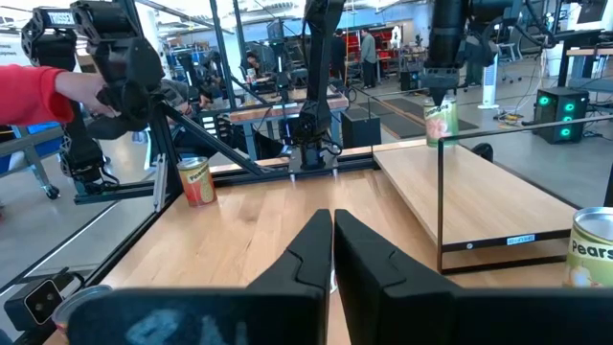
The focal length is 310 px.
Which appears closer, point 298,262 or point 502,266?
point 298,262

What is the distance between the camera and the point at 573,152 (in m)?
2.828

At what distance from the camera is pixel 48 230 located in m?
2.816

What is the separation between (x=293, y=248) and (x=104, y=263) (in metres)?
0.597

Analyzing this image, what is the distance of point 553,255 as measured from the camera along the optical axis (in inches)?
15.60

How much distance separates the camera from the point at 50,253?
2.374 m

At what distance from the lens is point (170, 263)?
51.1cm

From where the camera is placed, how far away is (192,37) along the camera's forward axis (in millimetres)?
3757

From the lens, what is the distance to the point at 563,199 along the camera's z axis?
6.777 ft

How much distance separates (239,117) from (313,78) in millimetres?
1382

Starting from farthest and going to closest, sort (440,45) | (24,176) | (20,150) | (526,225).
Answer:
(24,176) → (20,150) → (440,45) → (526,225)

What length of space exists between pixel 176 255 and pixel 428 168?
501 mm

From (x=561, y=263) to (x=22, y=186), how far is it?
581.0 centimetres

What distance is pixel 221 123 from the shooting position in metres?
2.088

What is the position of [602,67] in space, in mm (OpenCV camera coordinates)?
(3022, -1056, 3120)

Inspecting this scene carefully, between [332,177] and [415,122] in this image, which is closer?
[332,177]

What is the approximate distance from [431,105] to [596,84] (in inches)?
140.03

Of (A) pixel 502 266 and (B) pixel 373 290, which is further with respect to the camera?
(A) pixel 502 266

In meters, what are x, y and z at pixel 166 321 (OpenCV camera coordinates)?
(-0.016, 0.017, 0.035)

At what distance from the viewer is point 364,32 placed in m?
4.547

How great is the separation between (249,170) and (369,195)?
1.065ft

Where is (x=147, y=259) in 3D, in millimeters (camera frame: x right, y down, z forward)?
(-273, 152, 534)

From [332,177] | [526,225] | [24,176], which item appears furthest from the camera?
[24,176]
